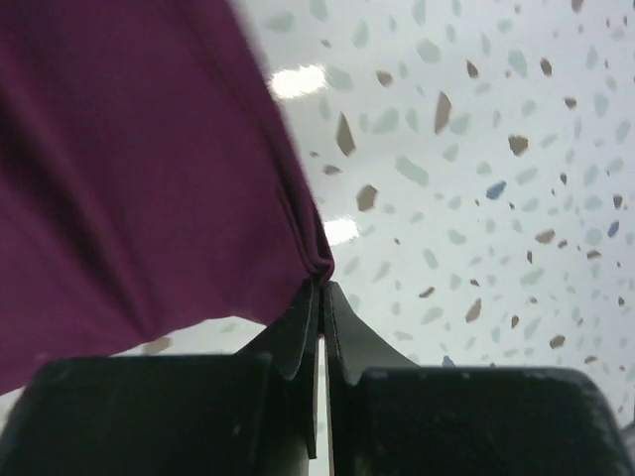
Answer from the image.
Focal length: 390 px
Of pixel (517, 300) and pixel (196, 317), which sits deeper in the scene?
=> Pixel (517, 300).
Is pixel (42, 363) less than 39 cm away from where the picture was taken?
=> Yes.
How far away from the viewer does pixel (288, 208) sit?
=> Approximately 23.0 cm.
Estimate depth: pixel (571, 85).
=> 30.3 cm or so.
Checking: how far is pixel (318, 86) from my camera right now?
=> It's roughly 24.4 cm from the lens.
